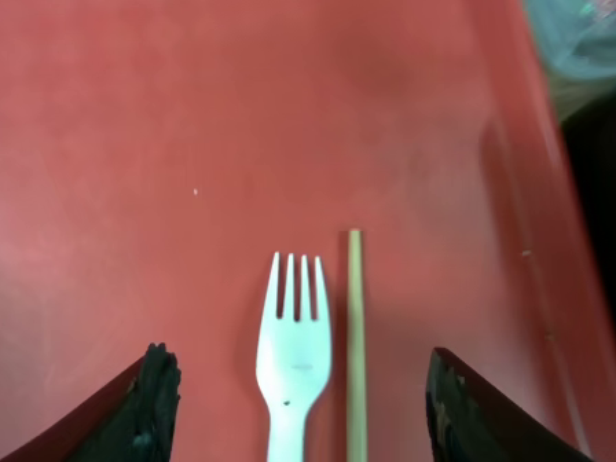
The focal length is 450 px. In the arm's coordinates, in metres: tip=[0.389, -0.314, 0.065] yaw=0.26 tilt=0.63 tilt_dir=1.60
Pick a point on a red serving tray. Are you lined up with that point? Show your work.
Red serving tray: at (142, 125)
Spot straight below the gripper: (271, 338)
Error right in the picture ≈ -0.048 m
Error up in the picture ≈ 0.075 m
Picture right, in the arm's axes = (cos(yaw), sin(yaw)) = (cos(0.26), sin(0.26)) = (0.966, 0.257)
Picture up, in the arm's axes = (-sin(yaw), cos(yaw)) = (-0.257, 0.966)
Move = error right × picture right + error up × picture up = -0.048 × (0.966, 0.257) + 0.075 × (-0.257, 0.966) = (-0.066, 0.060) m
Goal = tip + move = (0.389, -0.314) + (-0.066, 0.060) = (0.323, -0.254) m
Distance to move = √((-0.066)² + 0.060²) = 0.089 m
Lined up (within 0.02 m)? 0.089 ≥ 0.02, so no
